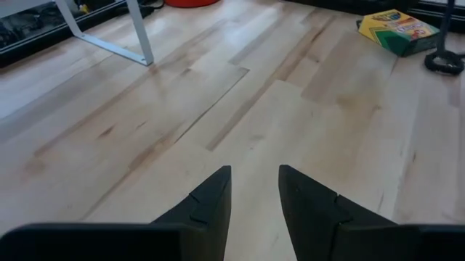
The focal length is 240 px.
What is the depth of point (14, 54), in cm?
39.5
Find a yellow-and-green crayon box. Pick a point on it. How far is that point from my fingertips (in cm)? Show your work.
Where the fingertips would meet: pixel (256, 174), depth ≈ 11.0 cm
Yellow-and-green crayon box: pixel (405, 35), depth ≈ 35.3 cm
Ahead = object depth − fingertip depth = 35.3 − 11.0 = 24.3 cm
Right of the fingertips ≈ 25.0 cm
Down from the fingertips ≈ -16.7 cm
Straight-line distance = √(ahead² + right² + down²) = √(24.3² + 25.0² + (-16.7)²) = 38.7 cm
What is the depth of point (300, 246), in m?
0.081
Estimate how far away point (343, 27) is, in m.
0.435
